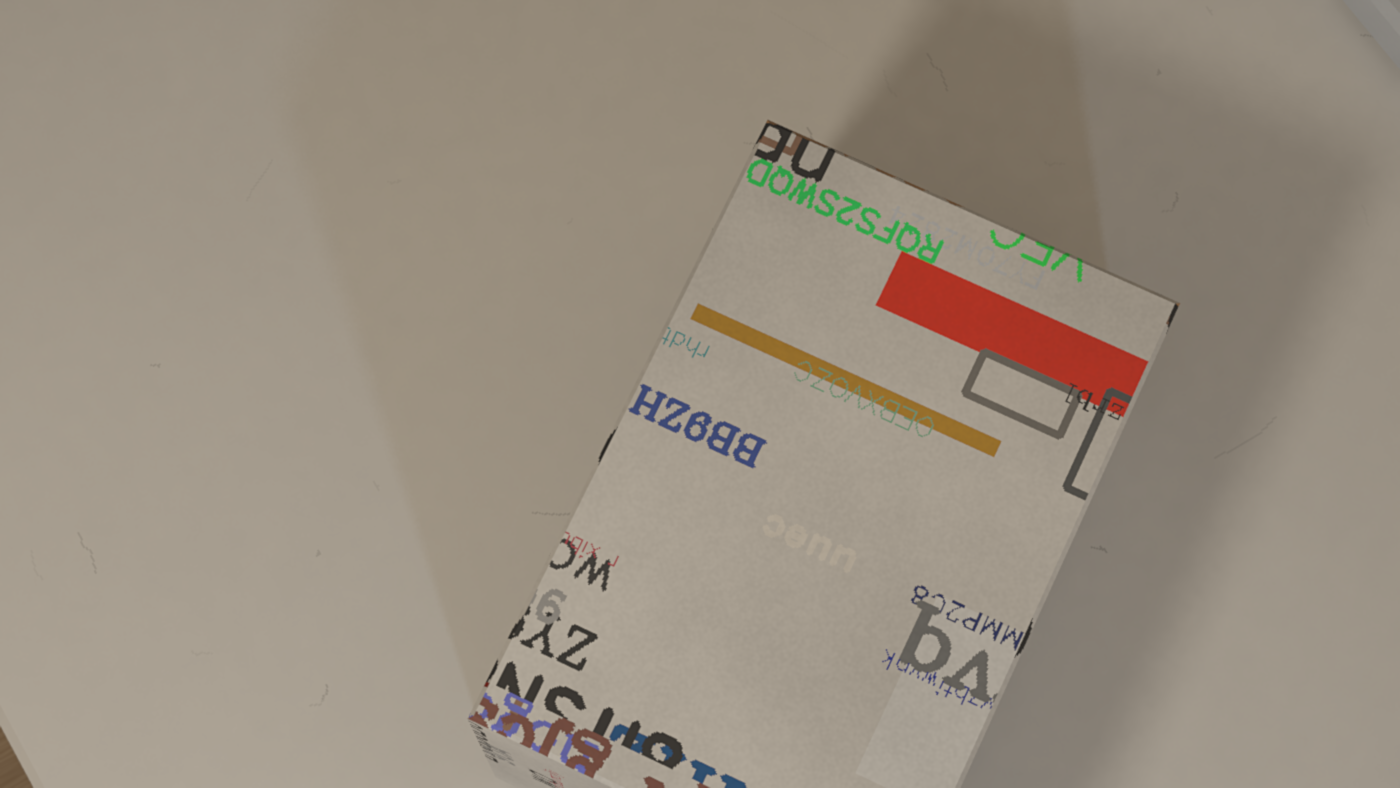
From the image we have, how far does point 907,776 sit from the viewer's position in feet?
1.571

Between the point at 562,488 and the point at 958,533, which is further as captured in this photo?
the point at 562,488

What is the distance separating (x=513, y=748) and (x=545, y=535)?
0.244 ft

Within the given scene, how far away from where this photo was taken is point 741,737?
1.577ft

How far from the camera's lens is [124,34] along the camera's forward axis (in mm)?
586

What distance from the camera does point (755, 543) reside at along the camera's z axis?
1.605 ft

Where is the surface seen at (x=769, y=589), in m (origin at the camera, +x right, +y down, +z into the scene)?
(0.011, 0.032, 0.487)

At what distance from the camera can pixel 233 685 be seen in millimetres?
551

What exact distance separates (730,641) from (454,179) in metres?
0.134

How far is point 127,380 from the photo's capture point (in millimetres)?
567

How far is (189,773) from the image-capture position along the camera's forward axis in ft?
1.794

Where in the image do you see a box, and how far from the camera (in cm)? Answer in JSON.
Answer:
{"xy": [824, 497], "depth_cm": 49.1}

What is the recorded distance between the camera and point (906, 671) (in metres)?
0.483

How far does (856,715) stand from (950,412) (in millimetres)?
53

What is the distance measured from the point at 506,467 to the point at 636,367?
0.103 feet

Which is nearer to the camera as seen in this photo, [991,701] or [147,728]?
[991,701]

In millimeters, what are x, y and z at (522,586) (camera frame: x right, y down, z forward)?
(-33, 36, 556)
